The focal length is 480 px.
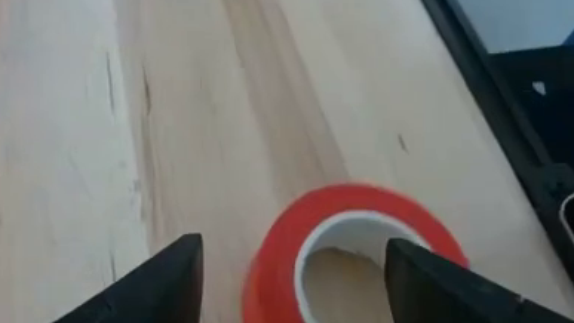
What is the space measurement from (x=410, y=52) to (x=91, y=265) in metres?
0.16

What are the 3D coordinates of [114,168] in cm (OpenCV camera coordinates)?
(-5.7, 0.2, 15.5)

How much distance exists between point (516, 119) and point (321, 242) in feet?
0.39

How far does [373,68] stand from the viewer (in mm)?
209

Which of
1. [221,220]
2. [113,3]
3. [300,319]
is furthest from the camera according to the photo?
[113,3]

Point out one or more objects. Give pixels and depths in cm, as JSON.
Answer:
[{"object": "red tape roll", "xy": [349, 291], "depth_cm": 15.4}]

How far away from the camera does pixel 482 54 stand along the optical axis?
230 millimetres

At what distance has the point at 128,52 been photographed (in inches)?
7.12

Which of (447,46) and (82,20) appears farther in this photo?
(447,46)

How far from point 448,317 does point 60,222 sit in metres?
0.11

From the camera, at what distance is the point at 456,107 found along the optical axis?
0.21m

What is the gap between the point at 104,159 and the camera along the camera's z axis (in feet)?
0.51

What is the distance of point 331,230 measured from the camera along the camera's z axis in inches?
5.41

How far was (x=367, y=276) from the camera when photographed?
0.16 m

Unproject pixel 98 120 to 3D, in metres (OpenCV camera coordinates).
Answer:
(-0.065, -0.014, 0.162)

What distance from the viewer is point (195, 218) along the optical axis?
0.15m

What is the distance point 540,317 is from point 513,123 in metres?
0.16
